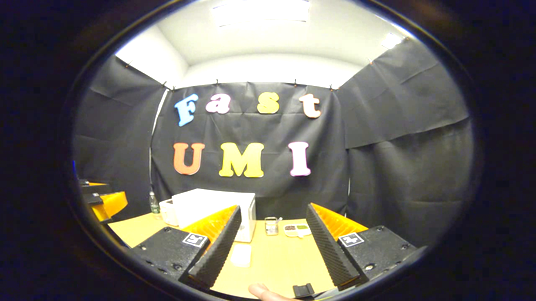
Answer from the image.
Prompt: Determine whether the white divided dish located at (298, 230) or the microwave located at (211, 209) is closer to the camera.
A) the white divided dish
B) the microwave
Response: B) the microwave

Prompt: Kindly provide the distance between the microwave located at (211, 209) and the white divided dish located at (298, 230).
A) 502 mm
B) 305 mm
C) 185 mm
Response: A) 502 mm

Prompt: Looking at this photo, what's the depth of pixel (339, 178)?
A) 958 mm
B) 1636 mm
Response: A) 958 mm

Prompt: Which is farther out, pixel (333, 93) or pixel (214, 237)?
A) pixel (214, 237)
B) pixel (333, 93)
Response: B) pixel (333, 93)

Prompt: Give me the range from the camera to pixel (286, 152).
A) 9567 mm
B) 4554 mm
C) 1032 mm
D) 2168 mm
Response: C) 1032 mm

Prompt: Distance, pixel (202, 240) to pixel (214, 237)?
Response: 19 mm

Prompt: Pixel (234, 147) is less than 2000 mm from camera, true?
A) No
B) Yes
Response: B) Yes

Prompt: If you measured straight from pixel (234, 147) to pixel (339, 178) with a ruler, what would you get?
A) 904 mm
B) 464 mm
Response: A) 904 mm

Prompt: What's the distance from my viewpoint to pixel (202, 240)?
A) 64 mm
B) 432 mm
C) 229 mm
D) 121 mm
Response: A) 64 mm

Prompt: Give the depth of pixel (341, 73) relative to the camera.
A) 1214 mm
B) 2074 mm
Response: A) 1214 mm

